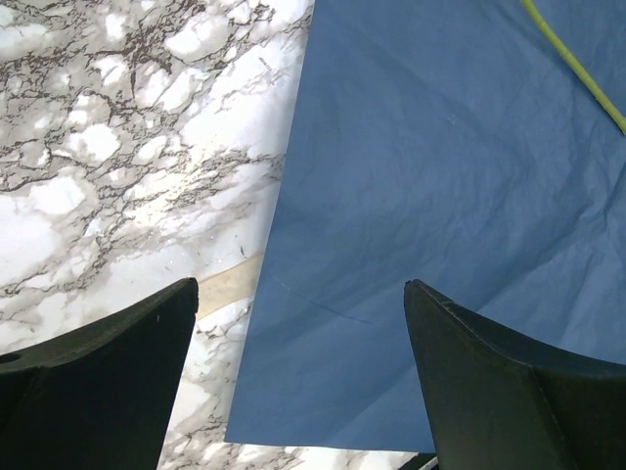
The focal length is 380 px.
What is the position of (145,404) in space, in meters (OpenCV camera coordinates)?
(-0.047, 0.046, 0.105)

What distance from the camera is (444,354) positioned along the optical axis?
0.106m

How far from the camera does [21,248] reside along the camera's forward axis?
25.0 centimetres

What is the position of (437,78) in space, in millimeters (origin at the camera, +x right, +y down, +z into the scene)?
(83, -109, 258)

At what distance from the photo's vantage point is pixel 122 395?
0.093m

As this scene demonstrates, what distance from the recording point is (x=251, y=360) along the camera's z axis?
272mm

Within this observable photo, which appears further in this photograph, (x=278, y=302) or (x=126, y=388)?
(x=278, y=302)

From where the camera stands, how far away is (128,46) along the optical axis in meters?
0.229

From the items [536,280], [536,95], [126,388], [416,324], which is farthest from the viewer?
[536,280]

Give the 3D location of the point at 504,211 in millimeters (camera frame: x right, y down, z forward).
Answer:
(144, -21, 291)

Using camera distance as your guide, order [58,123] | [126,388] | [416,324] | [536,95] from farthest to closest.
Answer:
[536,95], [58,123], [416,324], [126,388]

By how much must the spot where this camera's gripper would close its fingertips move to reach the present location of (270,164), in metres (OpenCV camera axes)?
(-0.024, -0.069, 0.110)

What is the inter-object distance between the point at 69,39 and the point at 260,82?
4.46 inches

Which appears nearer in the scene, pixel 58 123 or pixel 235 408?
pixel 58 123

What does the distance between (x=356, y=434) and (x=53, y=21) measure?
0.356 m

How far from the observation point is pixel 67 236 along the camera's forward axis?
0.252m

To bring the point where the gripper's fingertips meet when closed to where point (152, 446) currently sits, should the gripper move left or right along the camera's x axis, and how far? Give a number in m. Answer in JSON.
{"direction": "left", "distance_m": 0.041}

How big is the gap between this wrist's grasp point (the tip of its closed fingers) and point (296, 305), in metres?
0.120

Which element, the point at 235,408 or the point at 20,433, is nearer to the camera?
the point at 20,433

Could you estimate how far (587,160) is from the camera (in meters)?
0.291

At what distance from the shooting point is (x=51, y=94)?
23.0 cm

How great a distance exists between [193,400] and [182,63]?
243 mm

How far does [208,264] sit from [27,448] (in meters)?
0.208

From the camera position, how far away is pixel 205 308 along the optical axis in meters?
0.278

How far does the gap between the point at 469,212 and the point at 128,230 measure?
0.803 ft

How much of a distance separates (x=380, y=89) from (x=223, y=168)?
117 mm

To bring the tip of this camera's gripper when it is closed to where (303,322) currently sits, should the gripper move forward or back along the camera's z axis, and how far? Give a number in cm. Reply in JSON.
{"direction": "forward", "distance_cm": 12.3}
